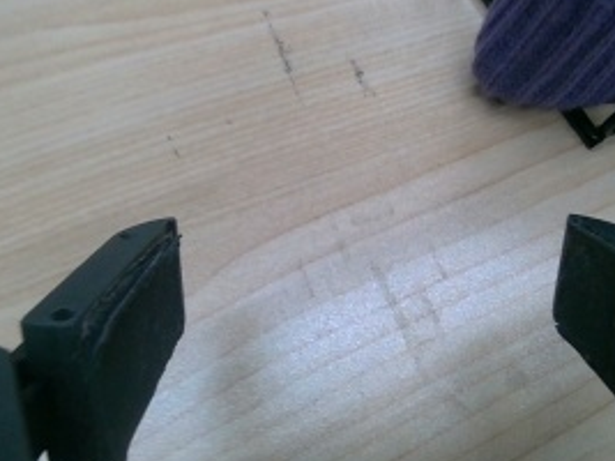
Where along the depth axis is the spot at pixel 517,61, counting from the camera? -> Looks like 134 mm.
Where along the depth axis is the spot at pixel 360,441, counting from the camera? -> Looks like 125 mm.
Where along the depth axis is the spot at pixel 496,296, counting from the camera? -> Looks like 136 mm.
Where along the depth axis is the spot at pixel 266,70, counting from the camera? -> Looks like 166 mm.
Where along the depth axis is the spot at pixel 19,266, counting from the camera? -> Looks like 147 mm.
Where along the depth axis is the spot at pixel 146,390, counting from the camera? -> Looks like 83 mm.
